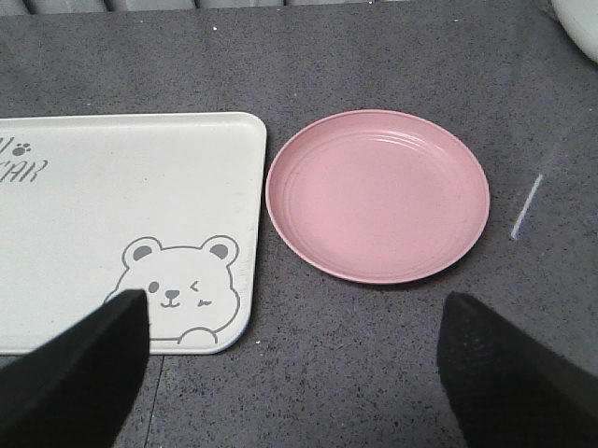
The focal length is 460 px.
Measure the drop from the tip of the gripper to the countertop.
I'd estimate 0.244 m.
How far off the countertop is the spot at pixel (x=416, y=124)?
Its height is 0.027 m.
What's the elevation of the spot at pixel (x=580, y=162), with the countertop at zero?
Its height is 0.000 m.
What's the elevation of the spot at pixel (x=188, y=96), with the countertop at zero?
Its height is 0.000 m.
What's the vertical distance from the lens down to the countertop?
It's 0.358 m up.
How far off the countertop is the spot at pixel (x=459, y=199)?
It's 0.016 m up.
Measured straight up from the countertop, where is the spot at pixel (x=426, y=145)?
Its height is 0.018 m.
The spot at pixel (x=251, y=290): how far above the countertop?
Its height is 0.017 m.
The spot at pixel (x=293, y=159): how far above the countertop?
It's 0.021 m up.
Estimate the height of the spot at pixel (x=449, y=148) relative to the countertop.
Its height is 0.025 m.
